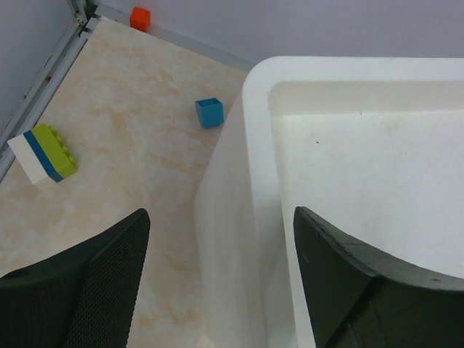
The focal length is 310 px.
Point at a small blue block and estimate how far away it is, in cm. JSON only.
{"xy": [208, 106], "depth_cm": 43.7}
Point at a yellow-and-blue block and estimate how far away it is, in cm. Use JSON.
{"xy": [48, 163], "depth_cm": 37.0}
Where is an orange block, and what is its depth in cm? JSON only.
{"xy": [140, 14], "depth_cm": 48.3}
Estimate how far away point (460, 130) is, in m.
0.21
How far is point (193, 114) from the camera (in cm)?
45.6
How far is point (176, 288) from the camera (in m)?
0.38
